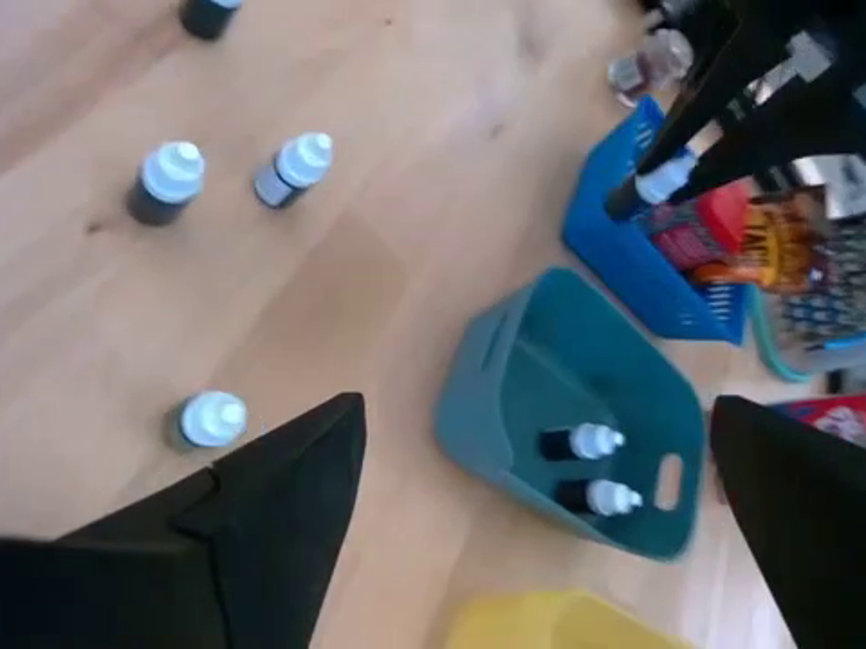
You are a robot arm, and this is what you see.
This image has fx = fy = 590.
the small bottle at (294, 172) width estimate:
1.8 centimeters
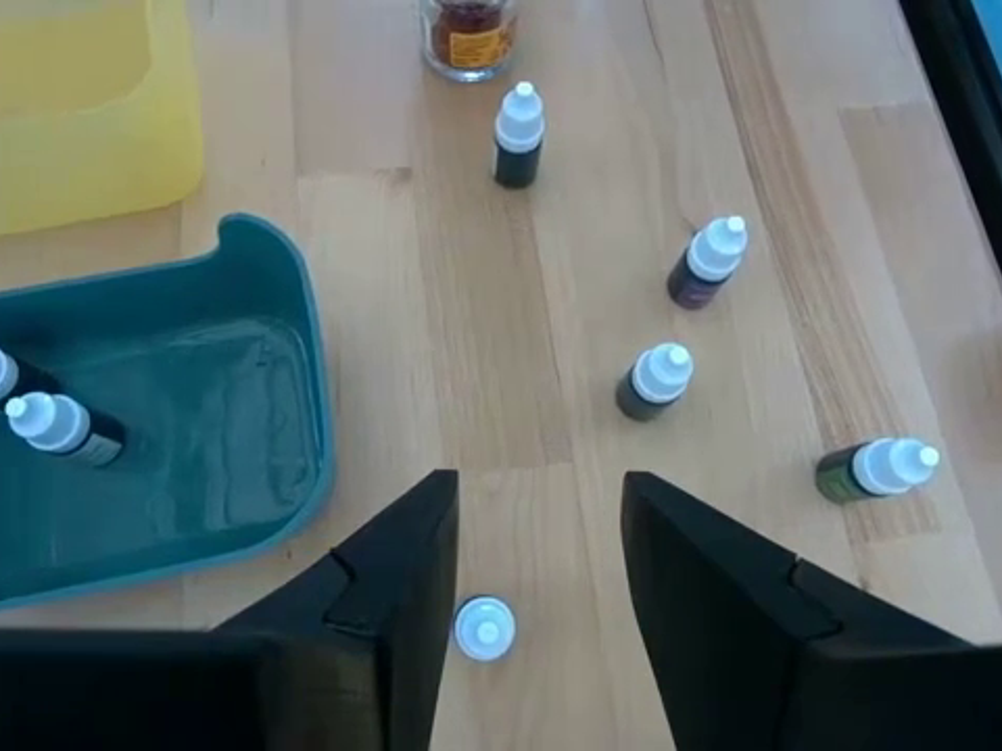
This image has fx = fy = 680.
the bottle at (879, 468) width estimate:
1.7 centimeters
